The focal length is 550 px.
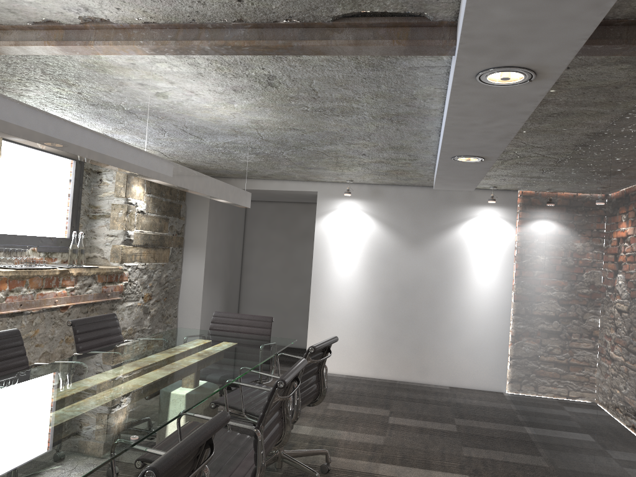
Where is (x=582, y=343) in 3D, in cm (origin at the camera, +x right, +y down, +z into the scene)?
(157, 62, 327)

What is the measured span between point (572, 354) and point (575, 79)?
6.06 ft

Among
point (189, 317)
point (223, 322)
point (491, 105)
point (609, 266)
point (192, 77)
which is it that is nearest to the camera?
point (491, 105)

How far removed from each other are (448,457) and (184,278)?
3.85 meters

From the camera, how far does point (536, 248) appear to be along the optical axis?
4.73 m

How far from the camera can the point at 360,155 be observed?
176 inches

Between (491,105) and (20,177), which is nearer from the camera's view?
(491,105)

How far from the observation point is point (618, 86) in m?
2.40

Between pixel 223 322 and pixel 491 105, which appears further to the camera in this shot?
pixel 223 322

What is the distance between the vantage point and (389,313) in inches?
239

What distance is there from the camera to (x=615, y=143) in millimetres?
2919

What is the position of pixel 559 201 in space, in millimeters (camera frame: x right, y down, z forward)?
(1776, -272, 4054)

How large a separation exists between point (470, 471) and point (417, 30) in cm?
283

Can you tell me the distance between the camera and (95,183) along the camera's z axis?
208 inches

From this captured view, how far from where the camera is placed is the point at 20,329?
392 centimetres

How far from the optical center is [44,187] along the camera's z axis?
15.3ft

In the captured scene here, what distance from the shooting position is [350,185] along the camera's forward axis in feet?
20.4

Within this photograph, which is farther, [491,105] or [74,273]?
[74,273]

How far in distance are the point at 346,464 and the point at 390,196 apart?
3296 millimetres

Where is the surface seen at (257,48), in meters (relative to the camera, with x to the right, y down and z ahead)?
(-0.22, -0.69, 2.01)

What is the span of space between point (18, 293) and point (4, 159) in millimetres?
1083

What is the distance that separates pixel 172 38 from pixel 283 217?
5.69 meters

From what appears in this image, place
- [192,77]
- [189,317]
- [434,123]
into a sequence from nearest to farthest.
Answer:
[192,77] < [434,123] < [189,317]
